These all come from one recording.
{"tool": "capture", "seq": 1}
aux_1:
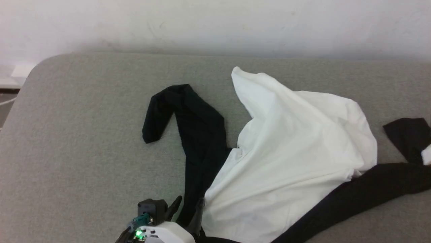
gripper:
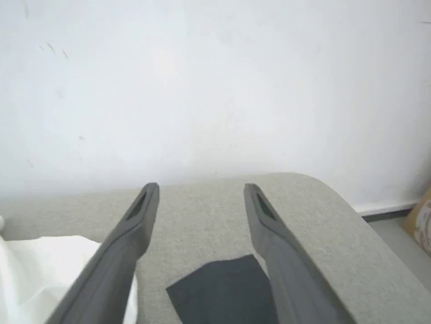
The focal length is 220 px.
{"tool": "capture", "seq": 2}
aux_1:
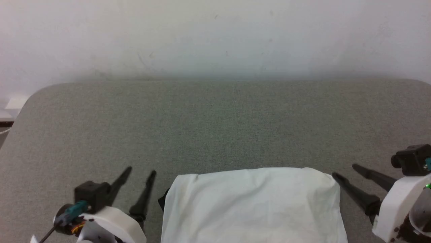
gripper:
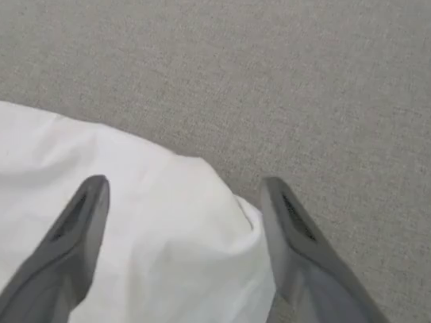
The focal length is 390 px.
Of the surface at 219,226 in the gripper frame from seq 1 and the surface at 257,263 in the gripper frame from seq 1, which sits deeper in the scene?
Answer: the surface at 219,226 in the gripper frame from seq 1
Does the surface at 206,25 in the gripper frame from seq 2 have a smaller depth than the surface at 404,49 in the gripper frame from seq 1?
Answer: yes
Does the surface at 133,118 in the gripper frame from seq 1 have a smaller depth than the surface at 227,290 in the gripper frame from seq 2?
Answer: no
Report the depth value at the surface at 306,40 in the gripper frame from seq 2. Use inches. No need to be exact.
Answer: about 13 in
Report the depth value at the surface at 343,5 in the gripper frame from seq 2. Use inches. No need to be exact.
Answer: about 13 in
